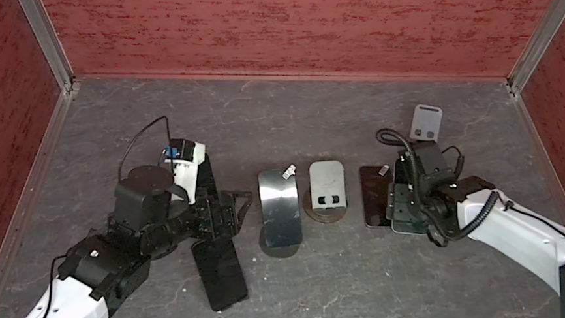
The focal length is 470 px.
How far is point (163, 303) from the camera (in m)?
0.873
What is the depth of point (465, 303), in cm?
87.9
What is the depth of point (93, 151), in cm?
109.0
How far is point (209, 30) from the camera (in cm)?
114.4
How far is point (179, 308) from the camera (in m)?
0.865
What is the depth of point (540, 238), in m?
0.530
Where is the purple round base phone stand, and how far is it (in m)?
(426, 125), 1.039 m
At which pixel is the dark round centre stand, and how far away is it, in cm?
(282, 241), 88.5 cm
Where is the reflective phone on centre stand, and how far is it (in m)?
(281, 235), 0.889 m
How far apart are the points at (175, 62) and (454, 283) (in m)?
0.822
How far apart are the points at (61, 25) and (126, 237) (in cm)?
75.7
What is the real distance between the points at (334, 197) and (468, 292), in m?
0.303
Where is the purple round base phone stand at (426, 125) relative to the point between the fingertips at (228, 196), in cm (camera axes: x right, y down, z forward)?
41.2, -11.5, 26.4
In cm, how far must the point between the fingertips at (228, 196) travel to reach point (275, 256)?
22.2
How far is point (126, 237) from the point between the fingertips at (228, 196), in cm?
22.4
